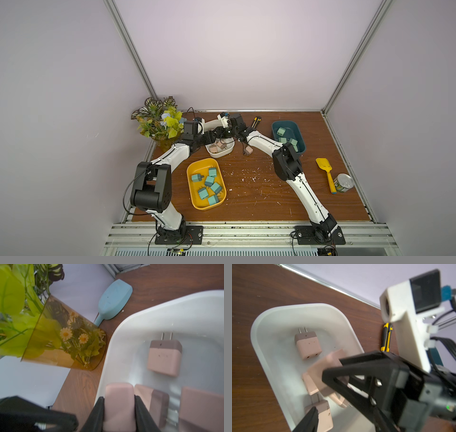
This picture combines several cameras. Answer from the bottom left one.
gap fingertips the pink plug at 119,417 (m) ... 0.016
